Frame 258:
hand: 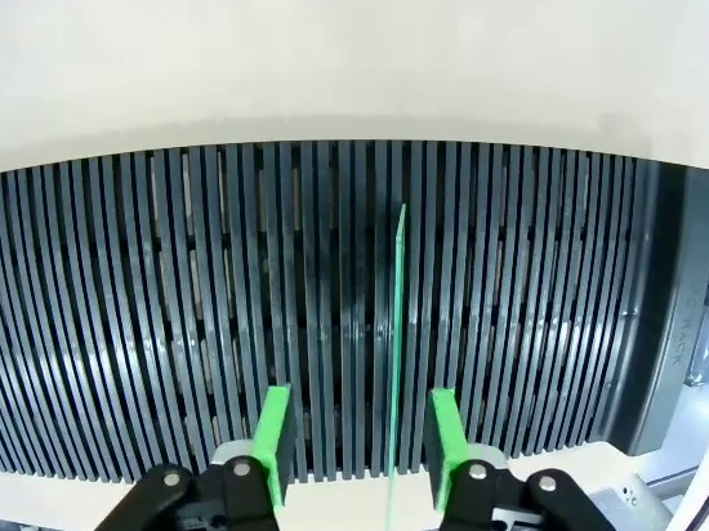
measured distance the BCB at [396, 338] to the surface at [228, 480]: 13.2 cm
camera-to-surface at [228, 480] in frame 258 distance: 9.5 cm
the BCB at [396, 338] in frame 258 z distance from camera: 21.7 cm
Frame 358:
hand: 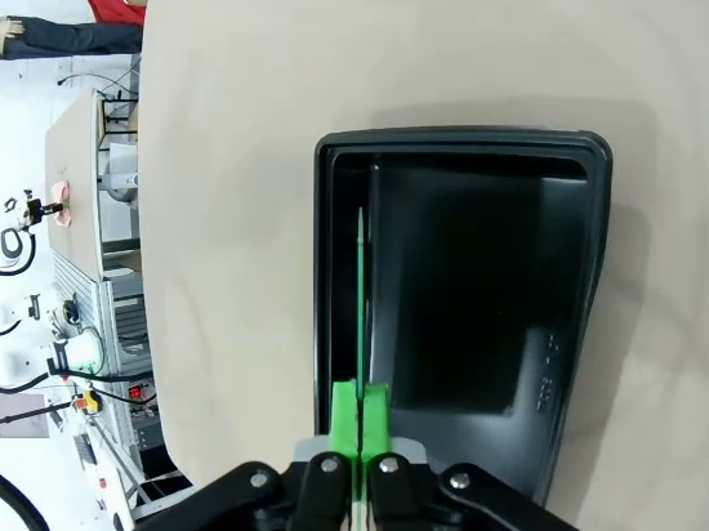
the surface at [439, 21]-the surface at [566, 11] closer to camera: the surface at [566, 11]
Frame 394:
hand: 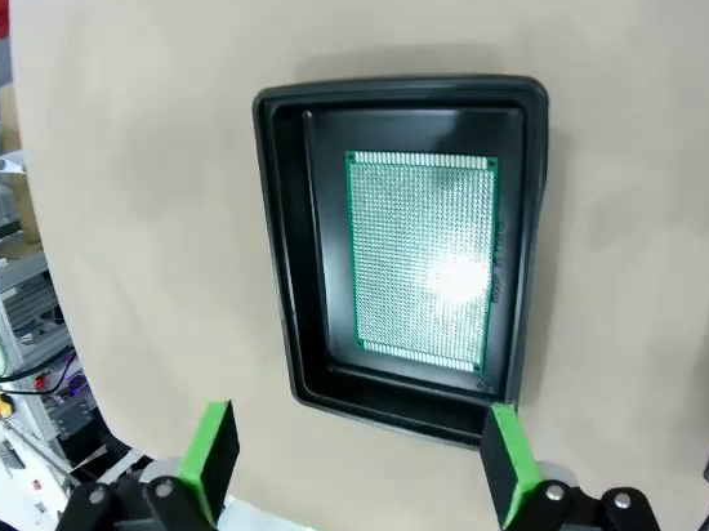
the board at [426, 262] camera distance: 23.7 cm
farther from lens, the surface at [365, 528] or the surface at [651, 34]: the surface at [365, 528]
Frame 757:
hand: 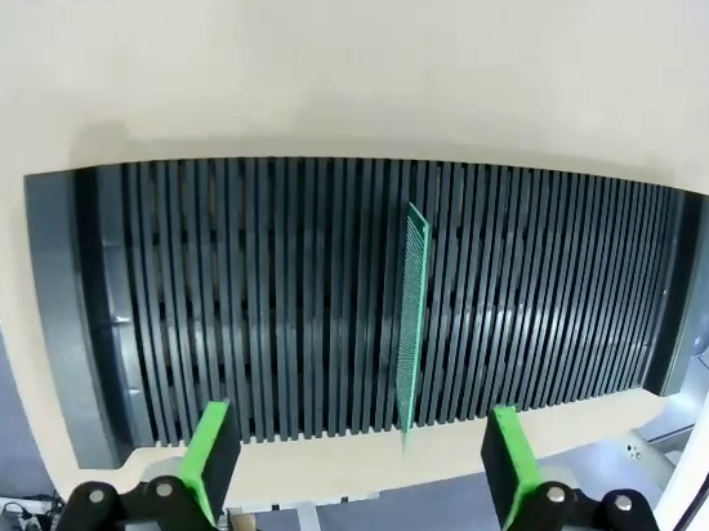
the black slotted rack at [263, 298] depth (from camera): 26.0 cm
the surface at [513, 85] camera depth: 27.8 cm
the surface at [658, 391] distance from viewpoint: 33.6 cm
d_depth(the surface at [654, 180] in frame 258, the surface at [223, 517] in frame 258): 11.9 cm
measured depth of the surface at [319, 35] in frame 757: 24.6 cm
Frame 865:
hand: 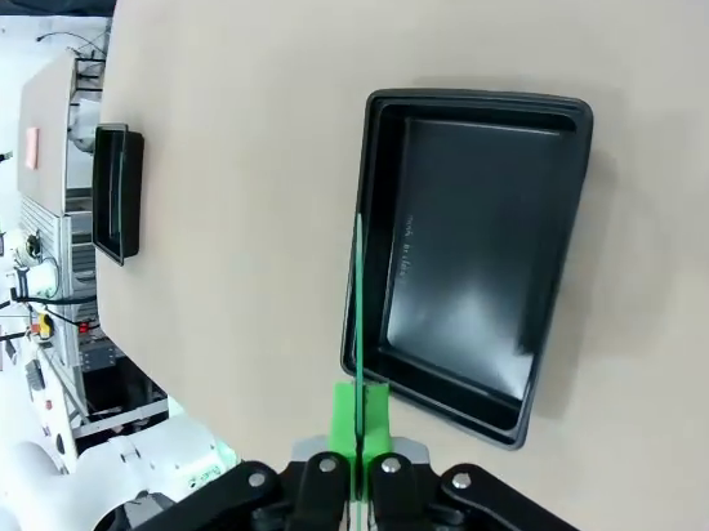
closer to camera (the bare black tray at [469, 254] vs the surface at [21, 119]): the bare black tray at [469, 254]
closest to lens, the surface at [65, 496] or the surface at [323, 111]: the surface at [323, 111]
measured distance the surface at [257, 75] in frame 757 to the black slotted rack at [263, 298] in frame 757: 12.7 cm
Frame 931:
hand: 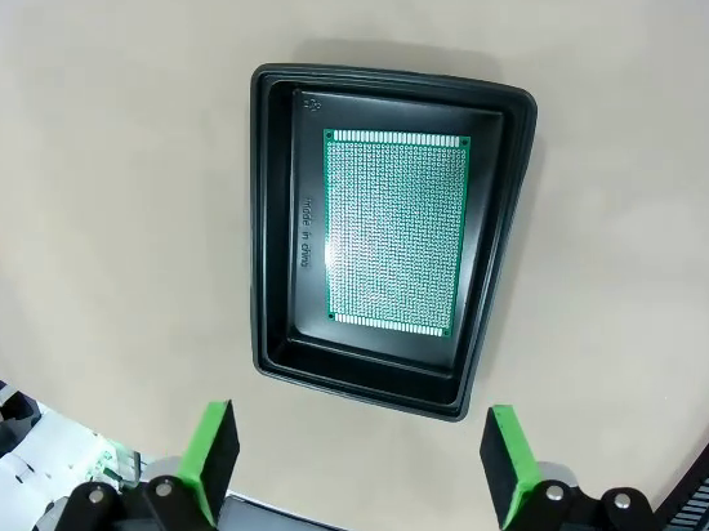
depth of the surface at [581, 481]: 29.3 cm
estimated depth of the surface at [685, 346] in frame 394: 18.9 cm
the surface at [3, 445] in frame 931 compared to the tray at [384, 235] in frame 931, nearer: the tray at [384, 235] in frame 931
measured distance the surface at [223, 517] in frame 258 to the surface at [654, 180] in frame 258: 25.1 cm
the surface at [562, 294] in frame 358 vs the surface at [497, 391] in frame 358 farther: the surface at [497, 391] in frame 358
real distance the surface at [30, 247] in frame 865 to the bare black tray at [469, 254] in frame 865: 200.4 cm
